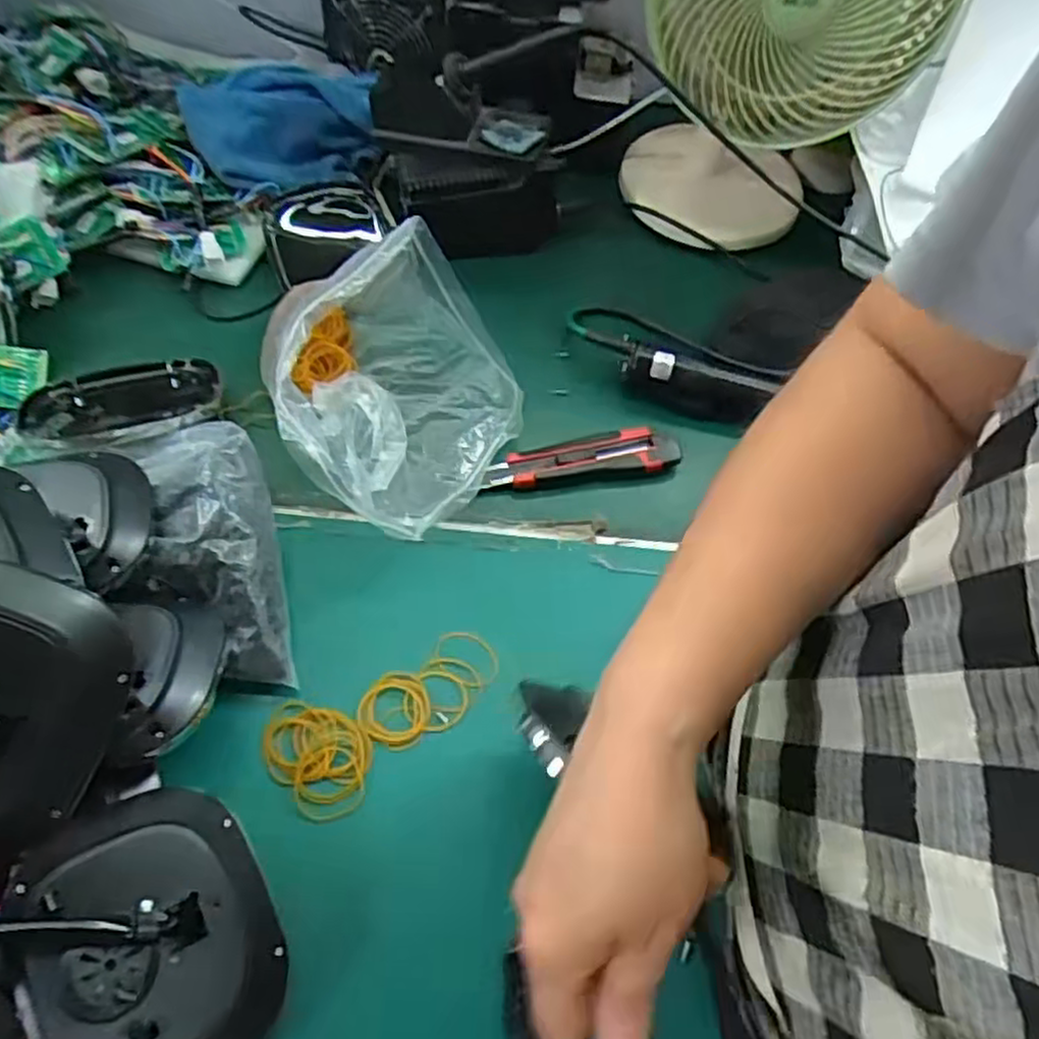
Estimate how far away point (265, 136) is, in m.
0.69
